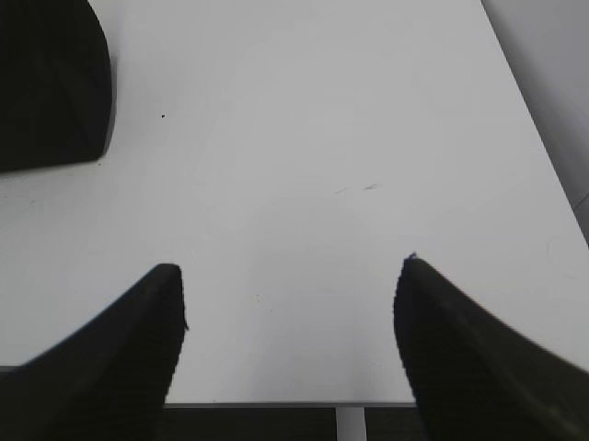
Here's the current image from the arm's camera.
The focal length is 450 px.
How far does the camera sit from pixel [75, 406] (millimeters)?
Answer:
The depth is 63 mm.
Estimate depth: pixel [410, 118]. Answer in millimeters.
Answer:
452 mm from the camera.
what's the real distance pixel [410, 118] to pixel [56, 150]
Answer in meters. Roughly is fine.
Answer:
About 0.33 m, straight-line.
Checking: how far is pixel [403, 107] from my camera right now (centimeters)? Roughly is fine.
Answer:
Maybe 46 cm.
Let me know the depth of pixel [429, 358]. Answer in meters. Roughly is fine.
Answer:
Maybe 0.10 m.
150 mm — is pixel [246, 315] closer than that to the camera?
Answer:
no
